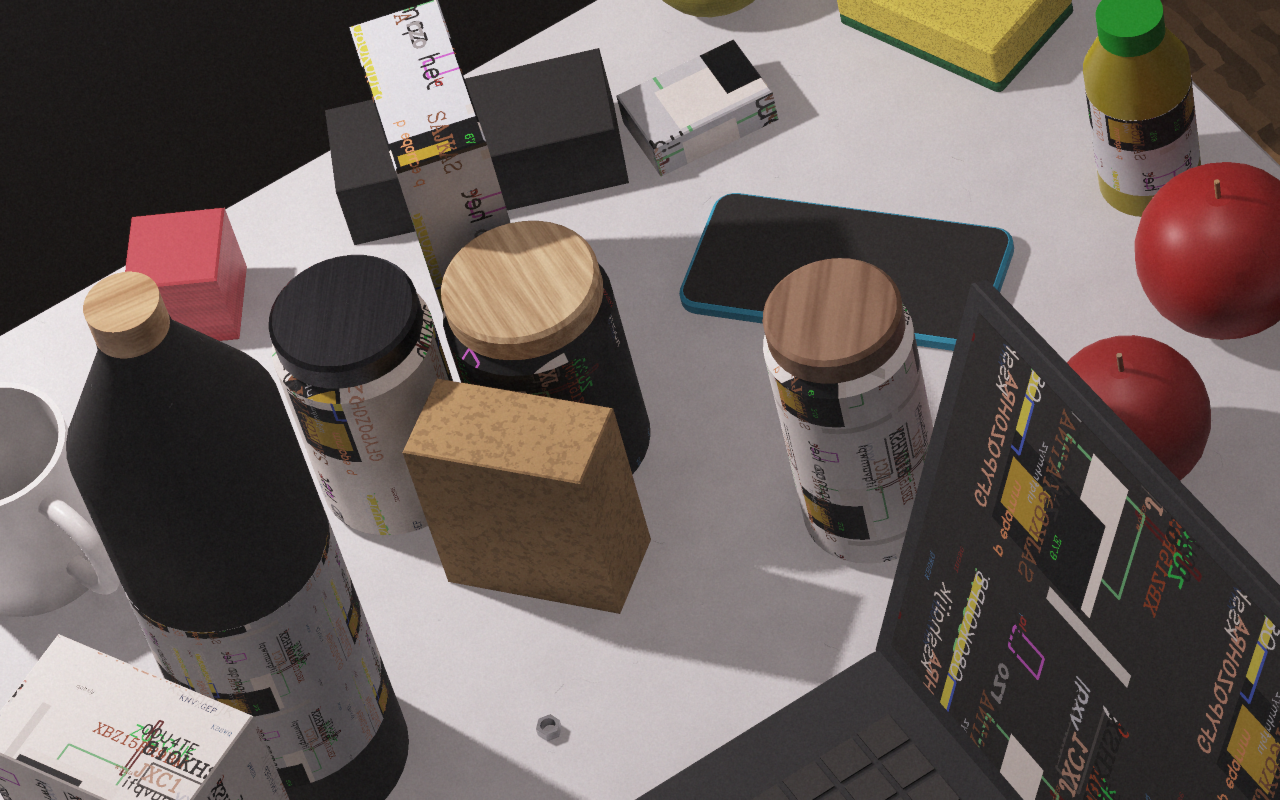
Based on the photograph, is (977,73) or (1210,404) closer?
(1210,404)

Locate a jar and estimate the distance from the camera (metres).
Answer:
(542,323), 1.861 metres

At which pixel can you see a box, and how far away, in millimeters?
(528, 495), 1857 millimeters

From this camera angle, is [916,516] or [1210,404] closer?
[916,516]

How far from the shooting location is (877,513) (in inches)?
73.52

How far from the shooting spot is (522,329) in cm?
186.1

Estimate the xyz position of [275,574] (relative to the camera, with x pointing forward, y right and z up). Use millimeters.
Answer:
(1733, -146, -70)

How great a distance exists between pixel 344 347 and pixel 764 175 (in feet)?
0.90

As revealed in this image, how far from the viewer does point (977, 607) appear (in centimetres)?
178.3

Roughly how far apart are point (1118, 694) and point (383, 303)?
38.1 centimetres

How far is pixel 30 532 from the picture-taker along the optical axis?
6.313 feet

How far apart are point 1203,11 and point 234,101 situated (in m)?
0.92

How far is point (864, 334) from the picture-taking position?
5.900 ft

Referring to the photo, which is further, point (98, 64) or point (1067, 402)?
point (98, 64)

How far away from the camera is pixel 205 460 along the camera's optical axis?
5.510 ft

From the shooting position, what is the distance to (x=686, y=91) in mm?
2069

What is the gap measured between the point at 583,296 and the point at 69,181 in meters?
0.56

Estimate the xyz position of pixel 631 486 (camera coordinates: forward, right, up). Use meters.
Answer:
(1.896, -0.004, -0.038)

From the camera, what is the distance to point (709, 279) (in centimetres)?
201.0
